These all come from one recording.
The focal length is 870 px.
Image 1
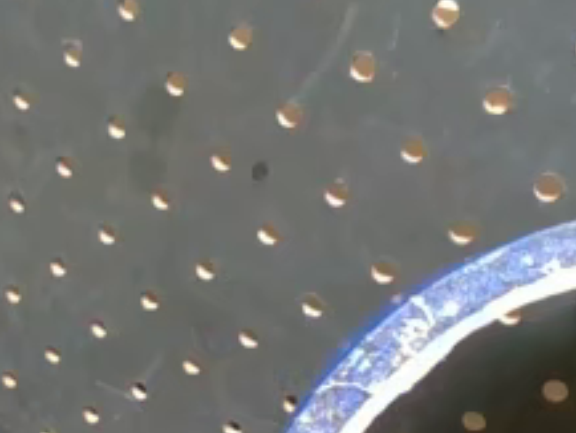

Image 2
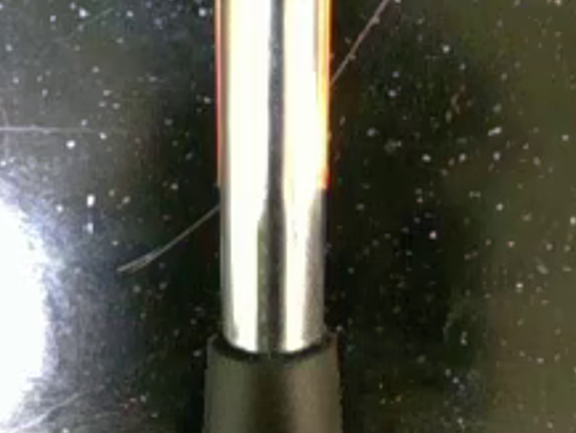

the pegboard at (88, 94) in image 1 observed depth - 7.9 inches
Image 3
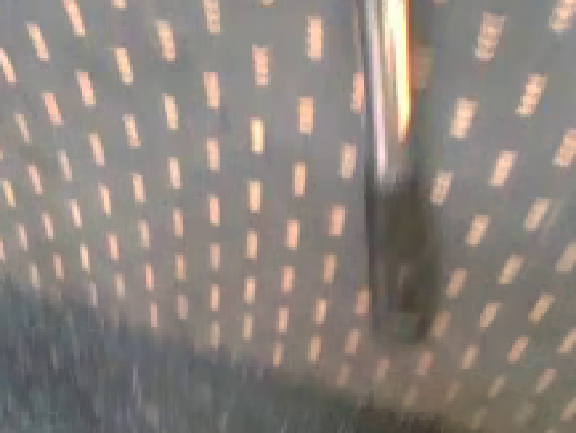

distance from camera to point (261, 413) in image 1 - 8.1 inches
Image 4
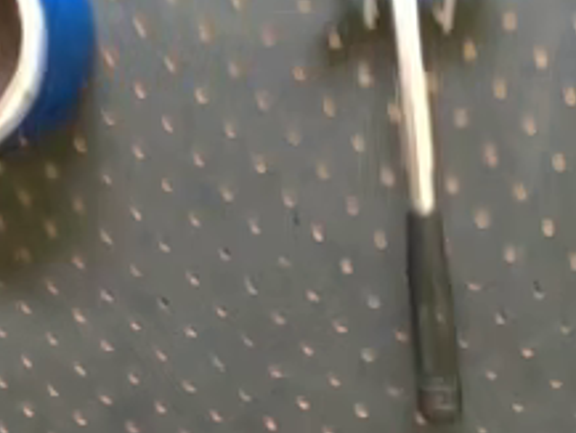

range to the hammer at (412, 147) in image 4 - 13.0 inches
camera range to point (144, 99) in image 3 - 9.7 inches
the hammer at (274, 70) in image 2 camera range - 3.0 inches
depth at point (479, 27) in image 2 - 3.4 inches
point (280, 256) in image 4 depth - 14.3 inches
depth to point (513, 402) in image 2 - 3.7 inches
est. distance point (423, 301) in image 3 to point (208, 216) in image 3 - 2.9 inches
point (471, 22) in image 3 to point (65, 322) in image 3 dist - 8.8 inches
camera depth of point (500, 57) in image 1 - 6.5 inches
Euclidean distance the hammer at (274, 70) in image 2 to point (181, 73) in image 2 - 0.5 inches
